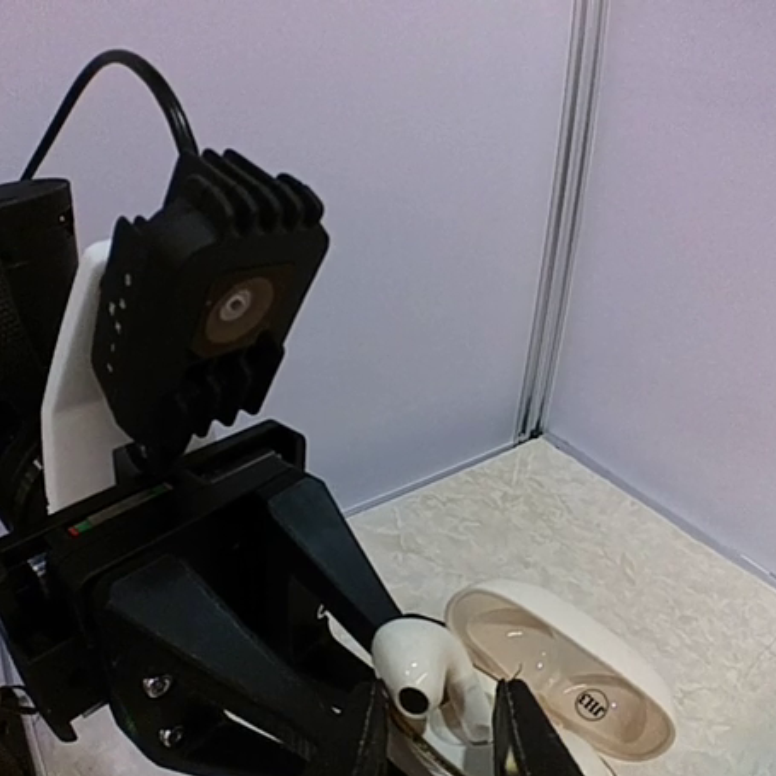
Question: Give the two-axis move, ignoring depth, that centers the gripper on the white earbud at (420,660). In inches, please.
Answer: 0.1 inches left, then 0.2 inches up

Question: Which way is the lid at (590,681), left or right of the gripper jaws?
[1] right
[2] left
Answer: 1

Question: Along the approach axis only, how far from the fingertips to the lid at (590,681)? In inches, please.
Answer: 0.2 inches

